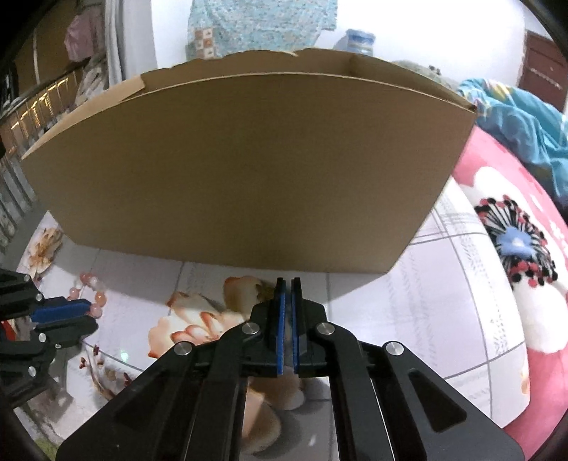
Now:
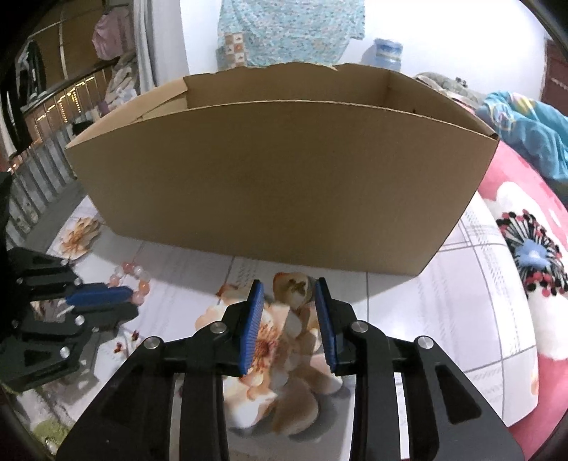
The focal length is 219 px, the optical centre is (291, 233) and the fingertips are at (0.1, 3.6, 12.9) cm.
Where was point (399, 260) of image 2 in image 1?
[366, 256]
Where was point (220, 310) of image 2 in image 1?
[173, 320]
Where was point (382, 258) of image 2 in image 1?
[347, 254]
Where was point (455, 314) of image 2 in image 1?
[431, 313]
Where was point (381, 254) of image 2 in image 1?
[346, 250]
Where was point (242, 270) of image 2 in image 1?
[191, 276]
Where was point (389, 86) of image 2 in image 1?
[352, 70]
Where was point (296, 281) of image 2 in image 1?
[249, 286]
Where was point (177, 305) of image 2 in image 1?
[131, 316]
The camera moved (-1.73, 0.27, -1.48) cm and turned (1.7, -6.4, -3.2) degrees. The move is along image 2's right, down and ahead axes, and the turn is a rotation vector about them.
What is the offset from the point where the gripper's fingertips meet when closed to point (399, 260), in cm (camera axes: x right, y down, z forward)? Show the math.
Same point in image 1: (366, 256)
Lens distortion: too large to triangulate
Depth by eye ~ 13.1 cm
Right of the camera ~ 7.1 cm
Down from the camera ~ 1.8 cm
Offset = (right, down, depth) - fingertips = (7.1, 1.8, 13.1) - (0.1, 3.6, 12.9) = (7.0, -1.8, 0.2) cm
Between the fingers? no
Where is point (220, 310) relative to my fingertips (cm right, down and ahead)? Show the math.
Same point in image 1: (173, 320)
Lens distortion: too large to triangulate
Depth by eye ~ 13.5 cm
Right of the camera ~ -4.7 cm
Down from the camera ~ 5.2 cm
Offset = (right, down, depth) - fingertips = (-4.7, 5.2, 13.5) - (0.1, 3.6, 12.9) = (-4.8, 1.6, 0.6) cm
Between the fingers? maybe
